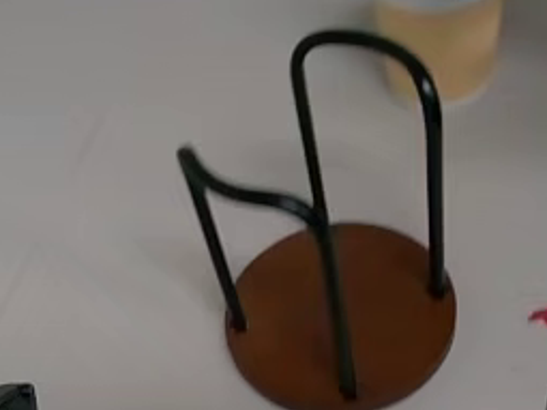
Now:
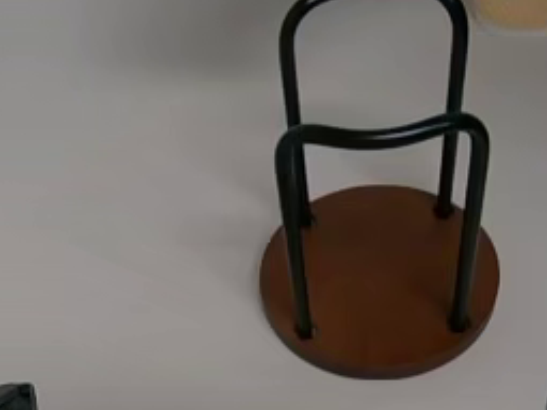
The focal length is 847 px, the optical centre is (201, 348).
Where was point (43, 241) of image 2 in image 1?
[179, 242]
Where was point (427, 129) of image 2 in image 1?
moved
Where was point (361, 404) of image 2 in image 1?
[507, 402]
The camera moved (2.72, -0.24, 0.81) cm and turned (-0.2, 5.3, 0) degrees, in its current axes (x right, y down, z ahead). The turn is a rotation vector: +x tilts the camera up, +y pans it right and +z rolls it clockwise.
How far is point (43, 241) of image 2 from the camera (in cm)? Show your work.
Match in image 1: (179, 242)
Lens distortion: small
Without the rotation = (179, 242) rotated by (0.2, -5.3, 0) degrees = (100, 238)
Disparity in x = 100 - 43 = 57 px
Pixels from centre = 100 - 201 = -101 px
Depth = (focal length * move right - pixels from centre * move ahead) / disparity = (847 * 2.72 - (-101) * 0.81) / 57 = (2303.84 - (-81.81)) / 57 = 2385.65 / 57 = 41.9 cm
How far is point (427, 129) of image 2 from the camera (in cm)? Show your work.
Match in image 1: it moved, so can't triangulate
Depth ≈ 26.3 cm
